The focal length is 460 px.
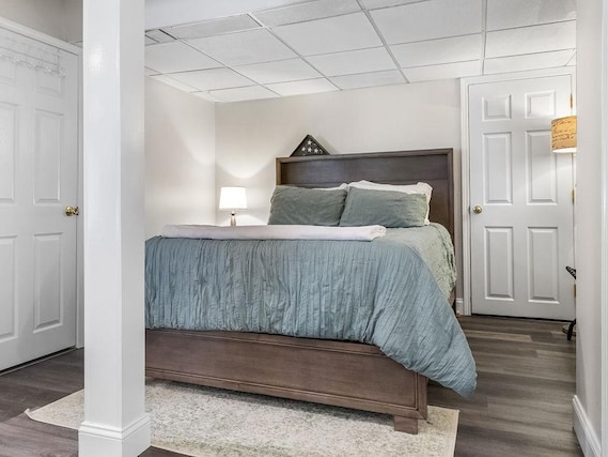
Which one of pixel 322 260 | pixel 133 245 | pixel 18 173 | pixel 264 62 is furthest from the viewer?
pixel 264 62

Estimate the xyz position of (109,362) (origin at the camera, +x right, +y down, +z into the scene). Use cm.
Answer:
(-71, 49, 165)

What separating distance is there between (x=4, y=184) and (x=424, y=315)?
2.49m

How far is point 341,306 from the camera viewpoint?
1.98m

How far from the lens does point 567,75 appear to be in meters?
3.84

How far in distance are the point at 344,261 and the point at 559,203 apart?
2752 millimetres

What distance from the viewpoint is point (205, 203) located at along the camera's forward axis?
4.93 metres

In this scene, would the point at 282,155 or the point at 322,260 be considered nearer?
the point at 322,260

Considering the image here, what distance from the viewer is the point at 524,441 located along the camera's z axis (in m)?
1.86

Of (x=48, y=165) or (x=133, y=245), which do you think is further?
(x=48, y=165)

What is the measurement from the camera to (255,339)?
7.07ft

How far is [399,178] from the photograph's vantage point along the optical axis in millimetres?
4189

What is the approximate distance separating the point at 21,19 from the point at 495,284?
4.14m

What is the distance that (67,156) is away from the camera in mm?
3090

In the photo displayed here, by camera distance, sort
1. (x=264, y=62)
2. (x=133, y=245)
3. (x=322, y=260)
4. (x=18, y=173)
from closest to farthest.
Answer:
(x=133, y=245), (x=322, y=260), (x=18, y=173), (x=264, y=62)

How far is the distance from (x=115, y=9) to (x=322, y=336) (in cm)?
153

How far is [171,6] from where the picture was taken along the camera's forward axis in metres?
2.96

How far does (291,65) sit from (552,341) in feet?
9.47

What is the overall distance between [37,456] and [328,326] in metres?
1.24

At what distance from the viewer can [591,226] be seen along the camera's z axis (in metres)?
1.70

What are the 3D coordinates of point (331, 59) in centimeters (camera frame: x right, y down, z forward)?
(22, -134, 362)

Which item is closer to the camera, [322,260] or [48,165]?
[322,260]

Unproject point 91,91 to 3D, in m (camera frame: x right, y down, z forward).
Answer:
(-0.79, -0.51, 1.67)
